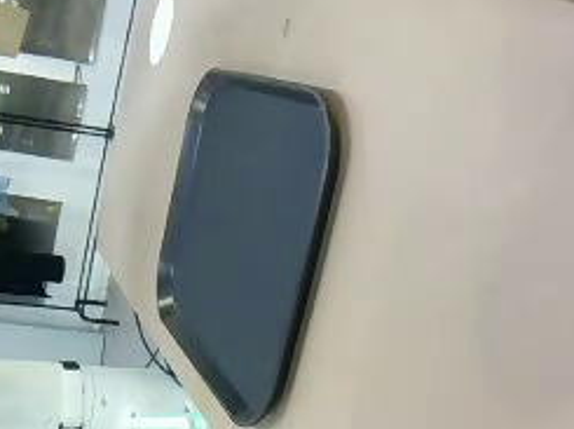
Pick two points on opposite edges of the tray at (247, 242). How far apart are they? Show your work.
Real size ~ 26.6 cm
Edges: (214, 394), (277, 81)
Size in pixels = sqrt((277 - 214)**2 + (394 - 81)**2) = 319 px
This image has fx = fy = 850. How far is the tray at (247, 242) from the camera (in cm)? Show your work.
Depth = focal length * real size / size in pixels = 850 * 26.6 / 319 = 70.9 cm
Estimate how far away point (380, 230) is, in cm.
51.1
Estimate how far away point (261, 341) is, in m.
0.662
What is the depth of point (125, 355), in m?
4.299
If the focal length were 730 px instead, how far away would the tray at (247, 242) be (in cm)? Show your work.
Depth = focal length * real size / size in pixels = 730 * 26.6 / 319 = 60.9 cm
